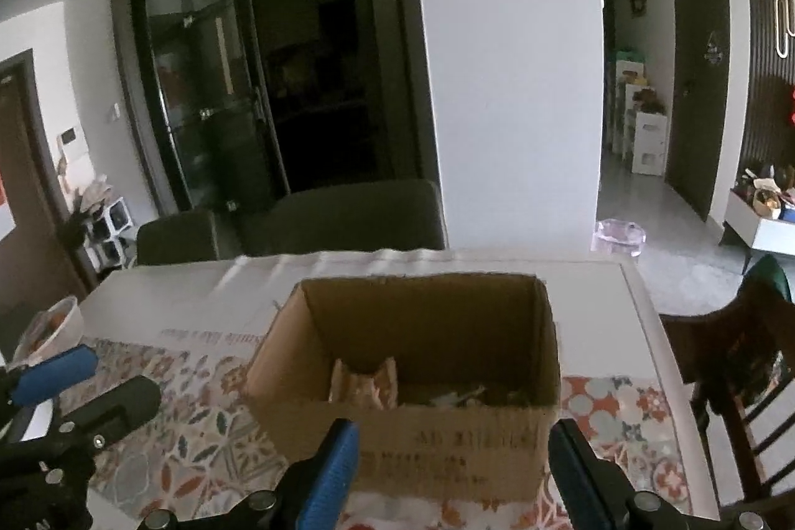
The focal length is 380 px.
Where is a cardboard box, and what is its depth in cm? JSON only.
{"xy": [460, 333], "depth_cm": 37.3}
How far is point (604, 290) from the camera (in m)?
0.549
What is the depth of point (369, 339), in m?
0.389
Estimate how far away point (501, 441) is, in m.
0.243
